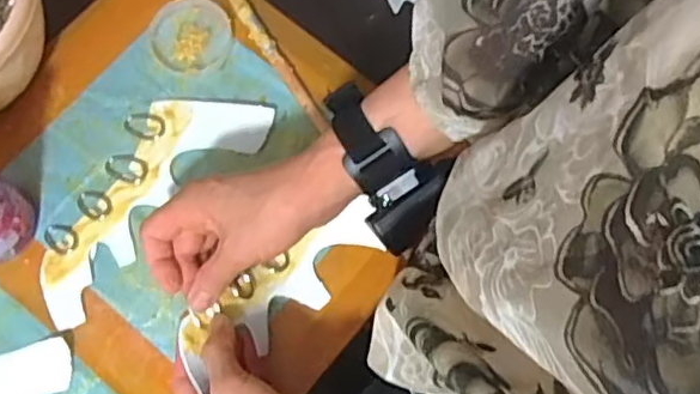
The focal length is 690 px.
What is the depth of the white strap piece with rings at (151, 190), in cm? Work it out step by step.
Opposite edges: (52, 322), (271, 106)
Actual size ≈ 23.2 cm
Size in the image = √((271 − 52)² + (322 − 106)²) = 308 px
Distance from the camera = focal length × actual size ÷ size in the image = 690 × 23.2 ÷ 308 = 52.0 cm
